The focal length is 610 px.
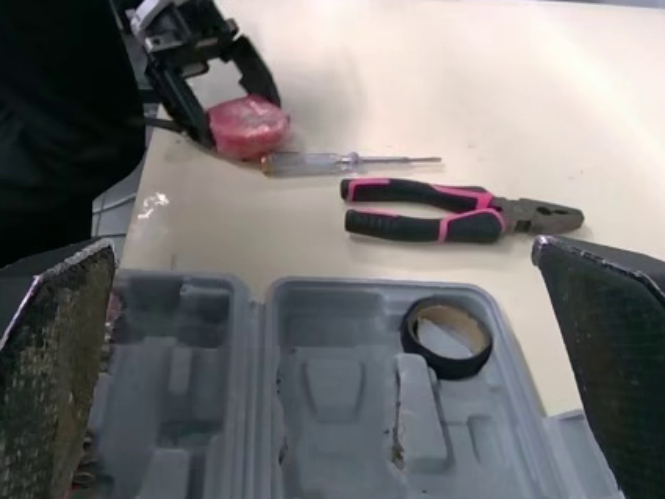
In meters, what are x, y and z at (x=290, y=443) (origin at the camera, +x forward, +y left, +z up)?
(0.259, 0.018, -0.080)

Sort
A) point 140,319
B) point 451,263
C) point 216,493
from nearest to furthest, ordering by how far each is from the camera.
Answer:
point 216,493
point 140,319
point 451,263

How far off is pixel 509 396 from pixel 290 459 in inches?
4.24

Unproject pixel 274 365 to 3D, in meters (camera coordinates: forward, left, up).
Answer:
(0.283, 0.027, -0.053)

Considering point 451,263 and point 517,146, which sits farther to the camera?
point 517,146

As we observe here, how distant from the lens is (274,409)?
0.268m

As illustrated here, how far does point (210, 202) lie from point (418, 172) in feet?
0.487

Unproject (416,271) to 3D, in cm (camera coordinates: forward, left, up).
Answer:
(36.3, -4.8, -1.2)

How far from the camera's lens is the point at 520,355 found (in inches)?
12.40

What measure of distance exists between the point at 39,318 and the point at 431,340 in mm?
263

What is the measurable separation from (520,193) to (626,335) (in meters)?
0.369

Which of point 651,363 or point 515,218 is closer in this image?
point 651,363

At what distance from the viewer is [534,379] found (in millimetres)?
313

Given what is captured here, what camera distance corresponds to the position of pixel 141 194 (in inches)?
15.16

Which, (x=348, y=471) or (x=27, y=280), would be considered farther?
(x=348, y=471)

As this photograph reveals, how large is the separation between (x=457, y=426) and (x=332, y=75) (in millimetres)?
346

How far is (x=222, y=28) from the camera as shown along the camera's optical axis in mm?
419

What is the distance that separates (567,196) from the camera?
1.440ft

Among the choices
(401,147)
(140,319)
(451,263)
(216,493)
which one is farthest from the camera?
(401,147)

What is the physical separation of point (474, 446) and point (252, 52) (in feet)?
1.015

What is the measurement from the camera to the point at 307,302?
1.039 feet

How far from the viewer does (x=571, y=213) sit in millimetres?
400

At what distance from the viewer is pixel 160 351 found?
0.285m
